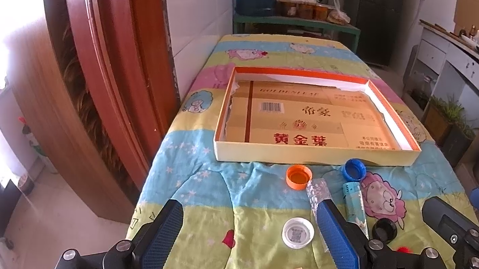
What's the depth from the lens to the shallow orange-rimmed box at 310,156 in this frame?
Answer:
0.250 metres.
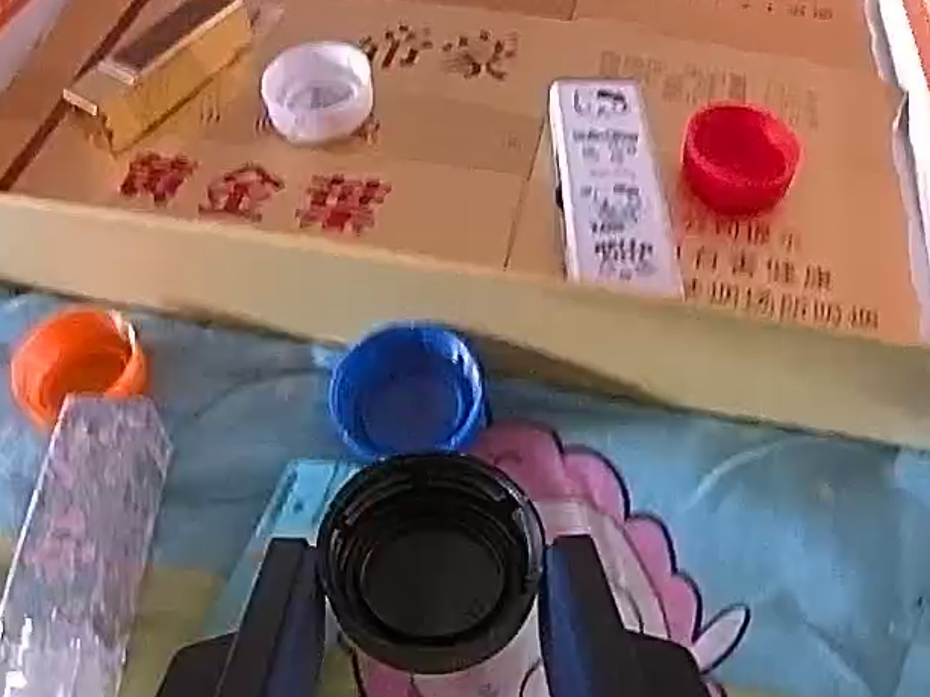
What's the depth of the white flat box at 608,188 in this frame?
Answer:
0.218 metres.
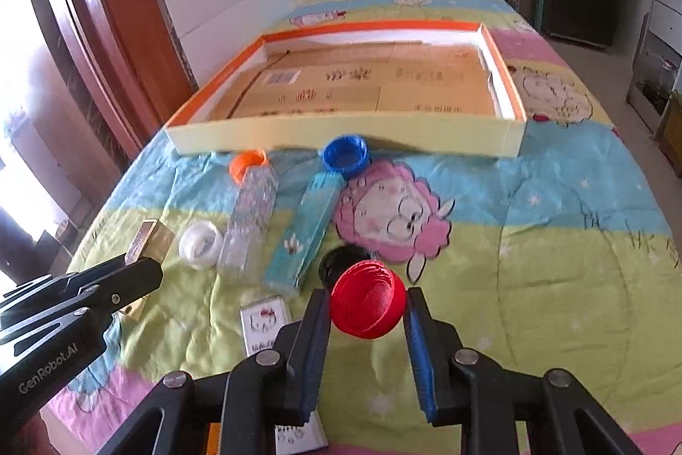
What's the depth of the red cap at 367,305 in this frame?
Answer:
0.107 metres.
